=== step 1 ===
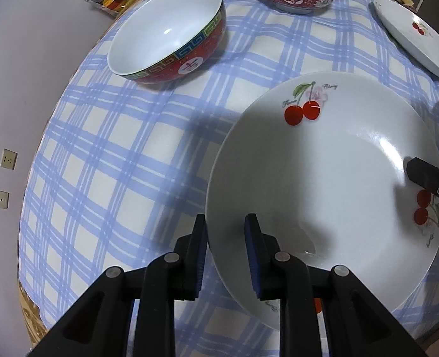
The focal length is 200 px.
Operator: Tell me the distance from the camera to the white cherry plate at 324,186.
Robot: 12.5 centimetres.
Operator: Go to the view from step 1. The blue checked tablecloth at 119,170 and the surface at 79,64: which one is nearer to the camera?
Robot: The blue checked tablecloth at 119,170.
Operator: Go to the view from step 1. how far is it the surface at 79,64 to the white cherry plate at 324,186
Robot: 38.0 centimetres.
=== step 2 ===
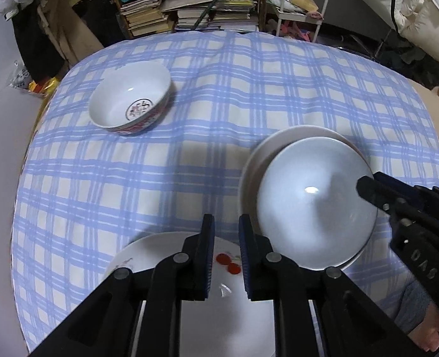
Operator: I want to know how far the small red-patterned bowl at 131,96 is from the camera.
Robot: 24.6 centimetres.
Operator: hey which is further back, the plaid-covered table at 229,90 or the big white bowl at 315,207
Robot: The plaid-covered table.
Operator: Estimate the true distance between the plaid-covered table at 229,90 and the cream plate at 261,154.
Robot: 13.3 centimetres.
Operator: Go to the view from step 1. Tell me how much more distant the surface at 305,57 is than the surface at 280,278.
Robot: 7.3 centimetres.
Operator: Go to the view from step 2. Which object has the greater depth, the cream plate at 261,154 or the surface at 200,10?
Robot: The surface at 200,10.
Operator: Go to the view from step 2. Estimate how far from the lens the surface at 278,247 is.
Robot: 14.3 centimetres.
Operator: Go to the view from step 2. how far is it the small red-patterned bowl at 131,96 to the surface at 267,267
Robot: 27.5 centimetres.
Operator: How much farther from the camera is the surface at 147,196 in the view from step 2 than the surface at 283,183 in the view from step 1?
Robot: 8.2 centimetres.
